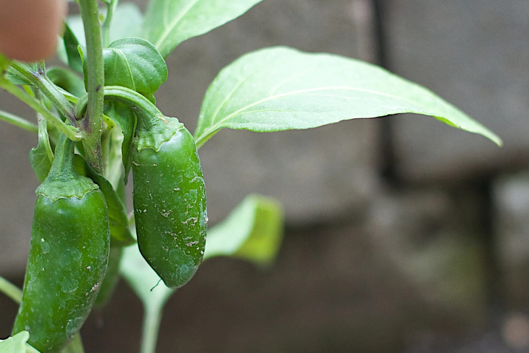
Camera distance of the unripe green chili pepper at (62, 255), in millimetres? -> 235 millimetres
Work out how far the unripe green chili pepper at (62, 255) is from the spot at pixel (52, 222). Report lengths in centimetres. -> 0.9 centimetres
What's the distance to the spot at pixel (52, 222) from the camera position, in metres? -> 0.231 metres
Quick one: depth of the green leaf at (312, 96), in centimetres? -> 26.0 centimetres
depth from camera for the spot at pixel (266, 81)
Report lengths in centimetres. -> 27.3 centimetres
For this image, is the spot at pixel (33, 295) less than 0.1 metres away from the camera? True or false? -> false
